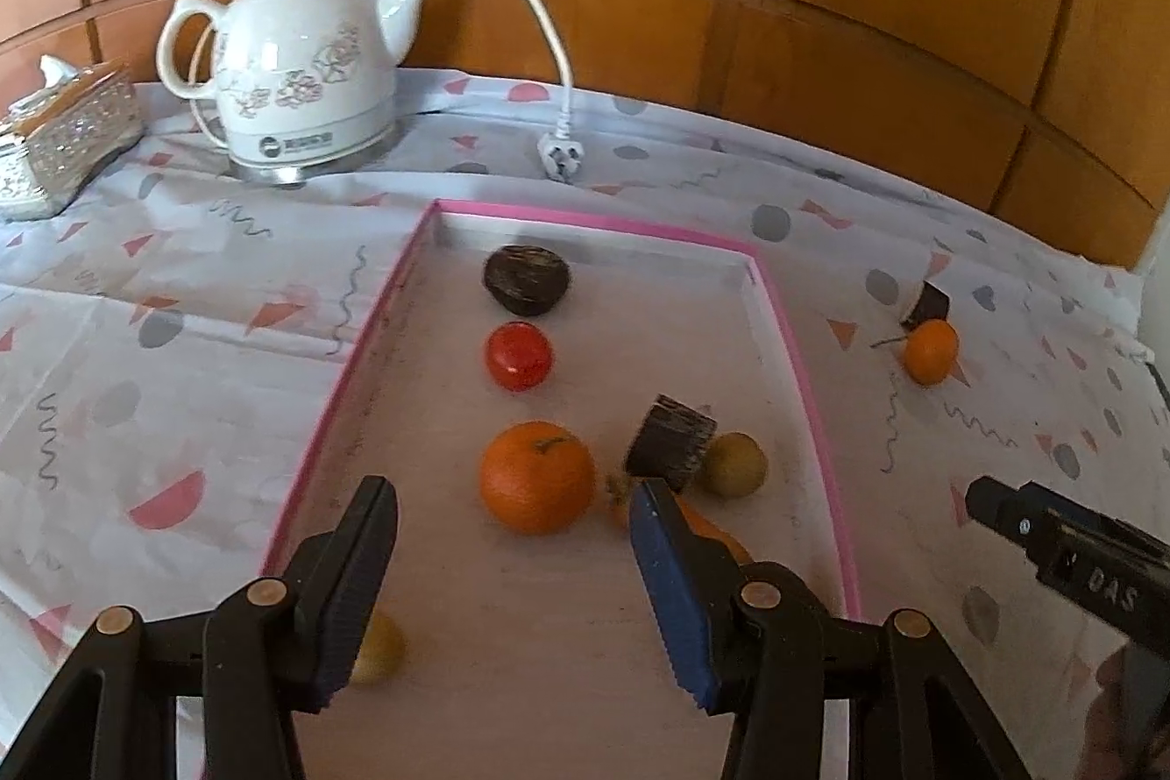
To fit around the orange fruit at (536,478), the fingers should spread 3.8 centimeters.
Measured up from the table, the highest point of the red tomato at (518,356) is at 2.8 centimeters.
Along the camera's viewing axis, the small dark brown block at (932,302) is 27.9 centimeters out.
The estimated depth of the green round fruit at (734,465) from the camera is 18.3 centimeters.
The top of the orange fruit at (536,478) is 4.0 centimeters above the table.
